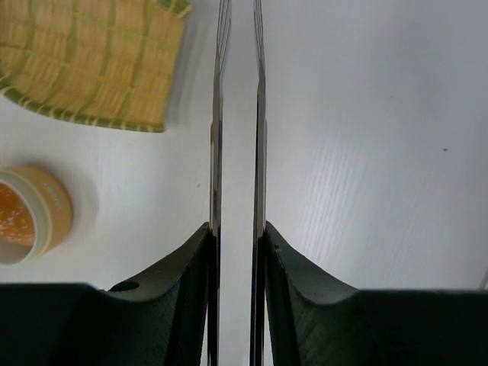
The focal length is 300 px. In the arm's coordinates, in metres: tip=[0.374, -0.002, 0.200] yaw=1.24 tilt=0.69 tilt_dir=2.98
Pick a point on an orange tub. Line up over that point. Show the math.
Orange tub: pixel (30, 213)
Where the gripper would land: (261, 171)
Gap right in the picture: about -0.247 m
Gap up in the picture: about -0.047 m
Picture right, in the arm's axes = (cos(yaw), sin(yaw)) = (cos(1.24), sin(1.24)) = (0.325, 0.946)
Picture up, in the arm's axes = (-sin(yaw), cos(yaw)) = (-0.946, 0.325)
Move = gap right * picture right + gap up * picture up = -0.247 * (0.325, 0.946) + (-0.047) * (-0.946, 0.325) = (-0.036, -0.249) m
New position = tip + move = (0.374, -0.002) + (-0.036, -0.249) = (0.338, -0.251) m
Length of the move = sqrt((-0.036)^2 + (-0.249)^2) = 0.252 m
Lined up to begin with (within 0.02 m)? 0.252 >= 0.02, so no
